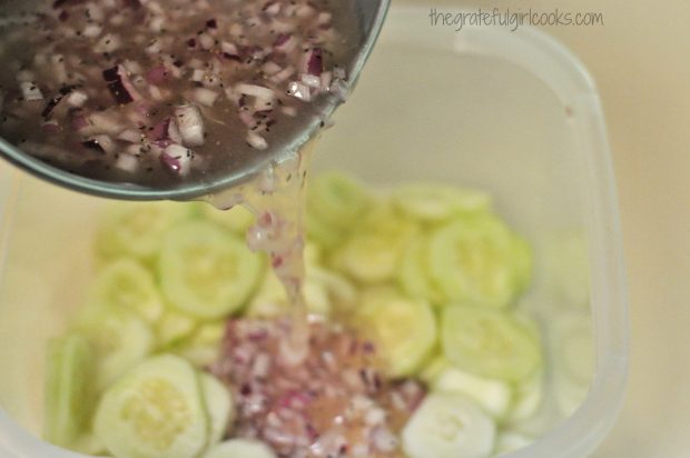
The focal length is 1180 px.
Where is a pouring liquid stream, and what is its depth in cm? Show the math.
Pixel: (279, 231)
Edge pixels: (270, 165), (297, 362)
Size in pixels = sqrt((297 - 270)^2 + (362 - 165)^2) = 199 px
Actual size: about 6.8 cm
Distance from the camera = focal length * actual size / size in pixels = 1180 * 6.8 / 199 = 40.3 cm
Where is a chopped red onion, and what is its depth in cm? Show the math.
Pixel: (190, 125)
Edge pixels: (184, 106), (197, 146)
Size in pixels = sqrt((197 - 184)^2 + (146 - 106)^2) = 42 px
Actual size: about 1.2 cm
Distance from the camera = focal length * actual size / size in pixels = 1180 * 1.2 / 42 = 33.7 cm
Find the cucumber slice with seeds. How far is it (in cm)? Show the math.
Pixel: (68, 390)
Edge pixels: (63, 446), (72, 334)
Size in pixels = sqrt((72 - 63)^2 + (446 - 334)^2) = 112 px
Actual size: about 4.0 cm
Distance from the camera = focal length * actual size / size in pixels = 1180 * 4.0 / 112 = 42.1 cm
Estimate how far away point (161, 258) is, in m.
0.469
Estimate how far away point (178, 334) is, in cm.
46.0
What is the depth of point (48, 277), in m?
0.453
